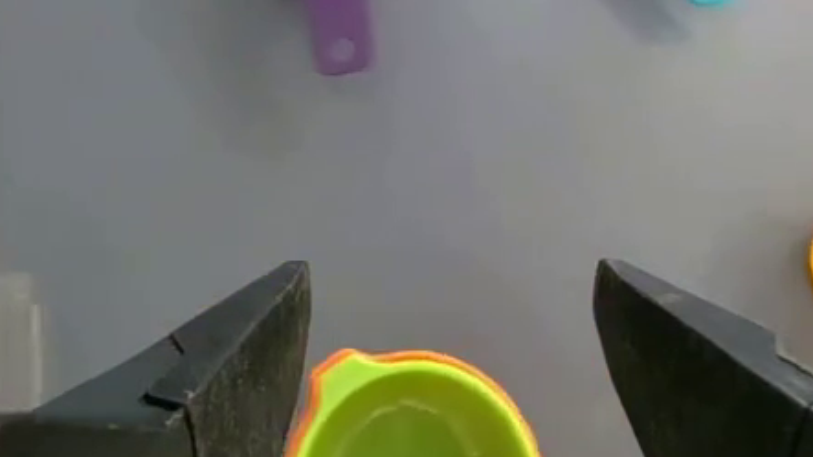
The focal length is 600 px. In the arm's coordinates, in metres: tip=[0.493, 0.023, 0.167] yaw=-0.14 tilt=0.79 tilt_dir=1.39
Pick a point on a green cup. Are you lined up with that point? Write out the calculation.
Green cup: pixel (412, 445)
Going straight down, the gripper lands at: (432, 377)
Gap right in the picture ≈ -0.005 m
Gap up in the picture ≈ -0.020 m
Picture right, in the arm's axes = (cos(yaw), sin(yaw)) = (cos(-0.14), sin(-0.14)) = (0.990, -0.140)
Picture up, in the arm's axes = (-sin(yaw), cos(yaw)) = (0.140, 0.990)
Move = gap right × picture right + gap up × picture up = -0.005 × (0.990, -0.140) + (-0.020) × (0.140, 0.990) = (-0.008, -0.019) m
New position = tip + move = (0.493, 0.023) + (-0.008, -0.019) = (0.485, 0.004) m
Length of the move = √((-0.008)² + (-0.019)²) = 0.021 m
Lined up (within 0.02 m)? 0.021 ≥ 0.02, so no
